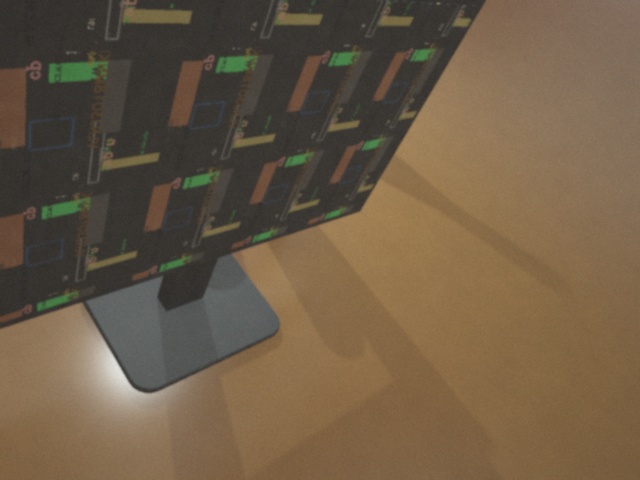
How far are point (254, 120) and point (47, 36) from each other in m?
0.21

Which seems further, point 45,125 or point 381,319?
point 381,319

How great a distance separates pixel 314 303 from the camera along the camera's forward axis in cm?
81.7

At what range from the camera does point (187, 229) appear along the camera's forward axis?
0.57 meters

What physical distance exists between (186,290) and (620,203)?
1.26 metres

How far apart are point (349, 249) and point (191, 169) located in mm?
465

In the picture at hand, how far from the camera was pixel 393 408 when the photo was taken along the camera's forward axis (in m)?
0.74

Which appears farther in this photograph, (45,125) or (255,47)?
(255,47)

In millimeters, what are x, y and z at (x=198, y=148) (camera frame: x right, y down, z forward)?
(-109, -82, 489)

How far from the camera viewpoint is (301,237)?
90.5 centimetres

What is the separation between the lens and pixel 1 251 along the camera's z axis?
0.43 metres

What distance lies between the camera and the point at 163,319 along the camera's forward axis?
68.9 centimetres

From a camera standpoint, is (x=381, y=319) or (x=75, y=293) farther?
(x=381, y=319)

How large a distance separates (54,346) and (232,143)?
32.6cm

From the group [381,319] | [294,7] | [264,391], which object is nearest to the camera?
[294,7]

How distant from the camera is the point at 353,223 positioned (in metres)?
0.98

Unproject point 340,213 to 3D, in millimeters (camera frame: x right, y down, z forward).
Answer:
(30, -38, 787)

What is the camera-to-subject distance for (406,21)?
0.54m

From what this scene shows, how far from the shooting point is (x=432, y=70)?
64.8 cm

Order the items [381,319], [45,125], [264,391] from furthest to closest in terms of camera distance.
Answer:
1. [381,319]
2. [264,391]
3. [45,125]

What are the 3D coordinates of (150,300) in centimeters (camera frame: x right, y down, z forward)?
(-21.8, 7.8, 70.1)

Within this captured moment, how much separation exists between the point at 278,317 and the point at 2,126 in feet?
1.55

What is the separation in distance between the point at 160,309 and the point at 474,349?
0.49m
